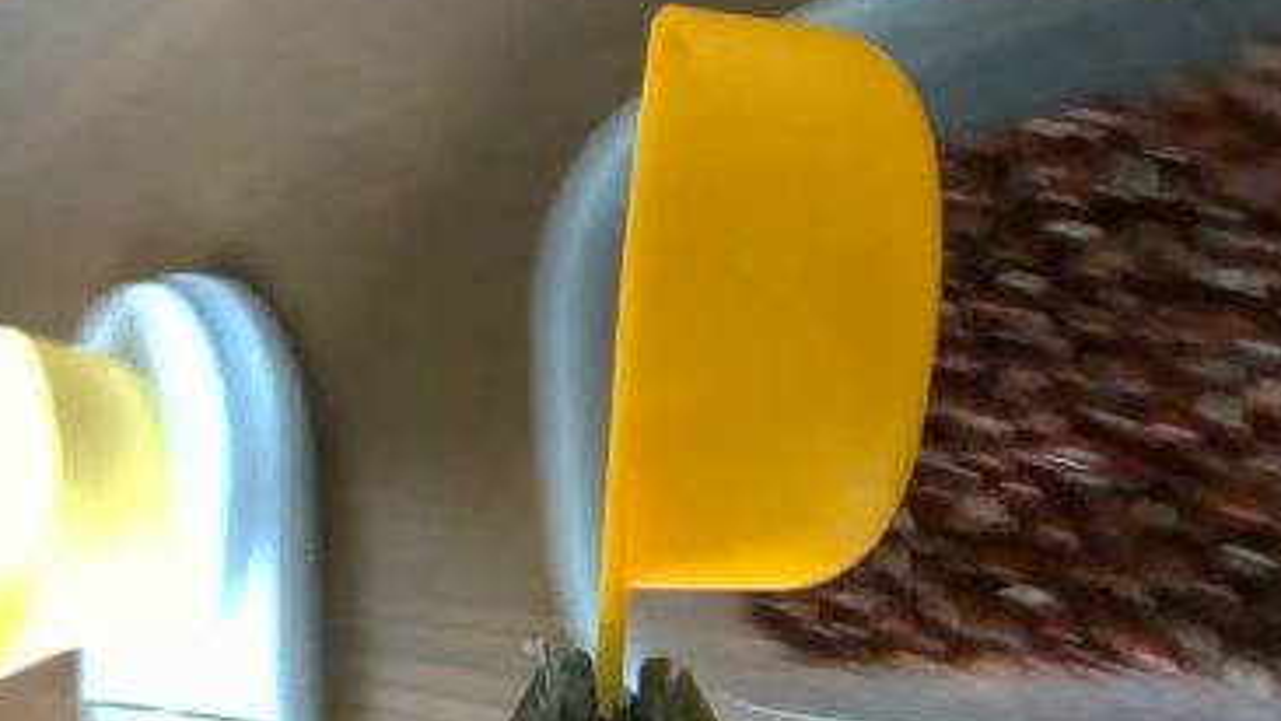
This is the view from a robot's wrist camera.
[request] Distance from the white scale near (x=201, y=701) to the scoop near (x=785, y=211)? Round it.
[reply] Close to 37 cm.
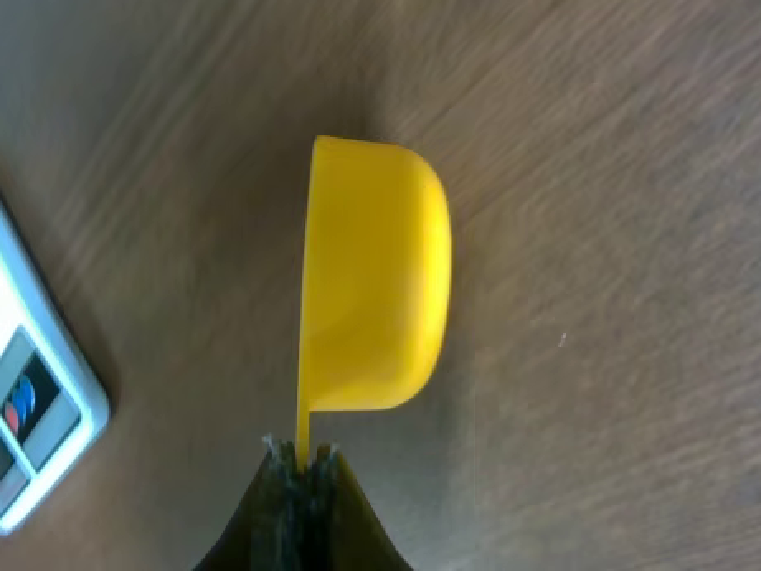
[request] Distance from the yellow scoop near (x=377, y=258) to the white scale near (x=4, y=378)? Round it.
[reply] Close to 25 cm.
